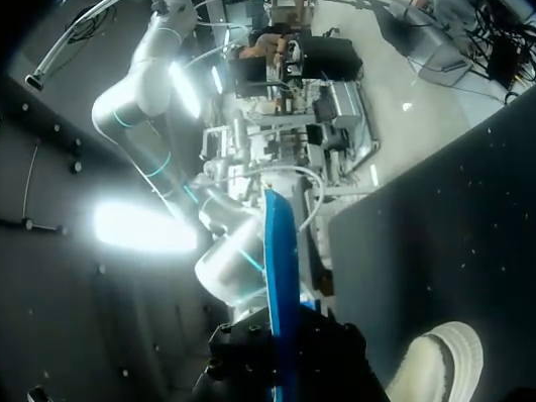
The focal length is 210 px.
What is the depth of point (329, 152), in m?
2.877
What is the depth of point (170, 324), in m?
3.463
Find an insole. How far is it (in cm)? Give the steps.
Location: (278, 275)
Edges: (270, 328), (297, 326)
Size in the image = √((297 - 270)² + (328 - 326)²) = 27 px
Real size ≈ 1.1 cm
Depth = focal length · real size / size in the image = 210 · 1.1 / 27 = 8.6 cm
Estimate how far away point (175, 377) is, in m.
3.125
